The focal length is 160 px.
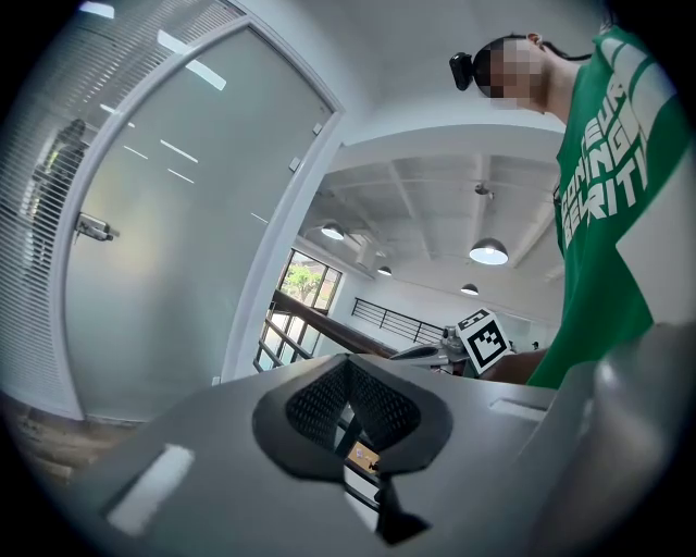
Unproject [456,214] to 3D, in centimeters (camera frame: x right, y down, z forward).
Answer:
(226.4, -130.3, 300.7)

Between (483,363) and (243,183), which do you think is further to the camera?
(243,183)

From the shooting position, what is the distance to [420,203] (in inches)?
121.59

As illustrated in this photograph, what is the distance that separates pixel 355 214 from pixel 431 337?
470.9 cm

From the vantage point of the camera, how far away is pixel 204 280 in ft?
1.938

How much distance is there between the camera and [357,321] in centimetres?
669.8

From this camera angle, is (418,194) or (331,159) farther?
(418,194)

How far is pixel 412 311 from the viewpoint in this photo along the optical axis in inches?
223.16

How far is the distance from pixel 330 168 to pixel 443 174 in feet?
7.034

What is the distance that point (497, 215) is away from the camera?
8.441 ft

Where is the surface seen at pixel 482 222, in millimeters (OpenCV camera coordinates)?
(2934, -1189, 2952)

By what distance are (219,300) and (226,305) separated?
4.5 cm

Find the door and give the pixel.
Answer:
(185,230)

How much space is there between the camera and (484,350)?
0.178 meters

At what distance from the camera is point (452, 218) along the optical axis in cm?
313.7

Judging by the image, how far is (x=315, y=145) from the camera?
0.816 meters

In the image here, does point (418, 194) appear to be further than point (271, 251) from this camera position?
Yes

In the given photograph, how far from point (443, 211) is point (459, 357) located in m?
3.716
